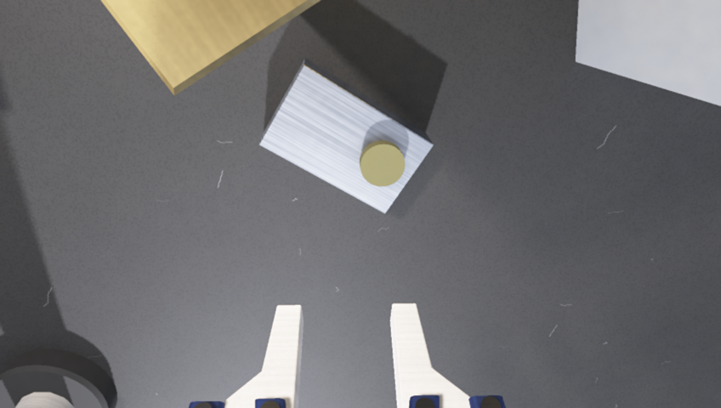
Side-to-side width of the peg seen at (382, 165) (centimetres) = 2.7
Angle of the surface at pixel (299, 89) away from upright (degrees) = 90
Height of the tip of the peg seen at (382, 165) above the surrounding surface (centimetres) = 0.8
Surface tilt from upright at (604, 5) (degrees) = 0
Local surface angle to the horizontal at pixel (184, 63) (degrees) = 0
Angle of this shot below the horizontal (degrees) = 65
